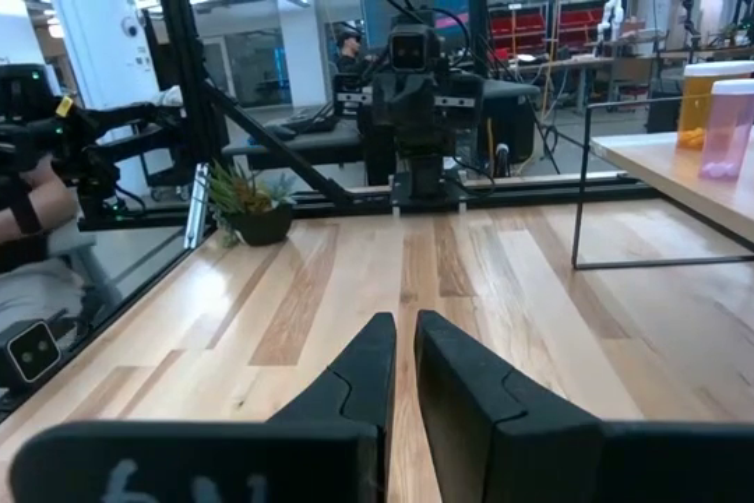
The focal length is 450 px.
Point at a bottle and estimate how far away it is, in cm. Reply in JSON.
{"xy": [736, 92], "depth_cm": 27.7}
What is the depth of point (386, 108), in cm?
53.3
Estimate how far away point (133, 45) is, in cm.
364.2
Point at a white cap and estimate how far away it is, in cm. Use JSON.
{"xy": [721, 69], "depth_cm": 34.7}
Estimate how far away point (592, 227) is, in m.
0.623
